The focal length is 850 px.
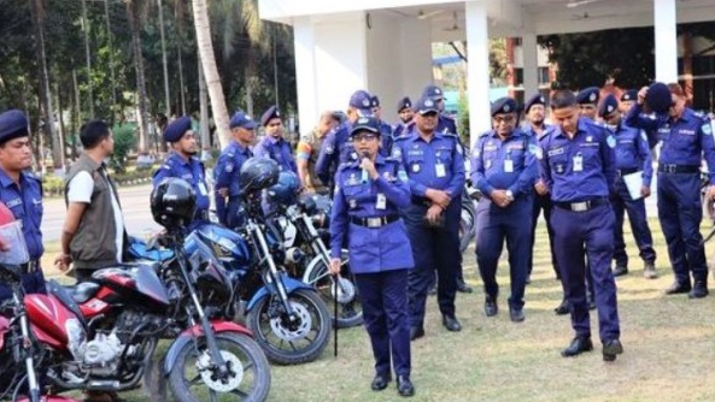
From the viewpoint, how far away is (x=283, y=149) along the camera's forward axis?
8.06 metres

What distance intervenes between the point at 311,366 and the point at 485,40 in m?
10.8

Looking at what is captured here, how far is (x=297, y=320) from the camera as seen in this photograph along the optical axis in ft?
19.2

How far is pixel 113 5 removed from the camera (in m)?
38.1

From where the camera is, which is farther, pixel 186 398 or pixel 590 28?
pixel 590 28

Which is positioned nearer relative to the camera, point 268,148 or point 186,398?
point 186,398

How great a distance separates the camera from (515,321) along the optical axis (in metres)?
6.94

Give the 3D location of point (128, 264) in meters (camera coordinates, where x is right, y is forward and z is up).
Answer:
(-1.39, 5.14, -0.38)

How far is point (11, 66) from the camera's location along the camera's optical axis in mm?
33897

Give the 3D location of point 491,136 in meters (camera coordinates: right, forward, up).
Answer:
(1.10, 6.98, 0.53)

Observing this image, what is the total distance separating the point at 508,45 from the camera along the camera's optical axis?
32.5m

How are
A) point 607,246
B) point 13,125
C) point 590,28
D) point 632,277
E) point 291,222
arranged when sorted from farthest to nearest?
point 590,28 > point 632,277 > point 291,222 > point 607,246 > point 13,125

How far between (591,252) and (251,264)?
95.3 inches

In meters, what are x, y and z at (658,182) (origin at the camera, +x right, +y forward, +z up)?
(2.58, 7.32, 0.16)

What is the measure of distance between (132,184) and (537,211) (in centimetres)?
1993

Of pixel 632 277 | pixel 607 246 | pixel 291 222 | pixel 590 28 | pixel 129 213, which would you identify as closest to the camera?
pixel 607 246

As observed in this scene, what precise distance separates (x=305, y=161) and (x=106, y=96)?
1517 inches

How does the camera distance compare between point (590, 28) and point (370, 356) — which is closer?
point (370, 356)

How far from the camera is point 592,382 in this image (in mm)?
5269

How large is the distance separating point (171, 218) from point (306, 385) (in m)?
1.44

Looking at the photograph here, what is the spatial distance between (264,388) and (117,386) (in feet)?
2.67

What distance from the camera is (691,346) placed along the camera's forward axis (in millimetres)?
5941

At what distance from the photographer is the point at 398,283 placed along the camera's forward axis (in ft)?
17.2
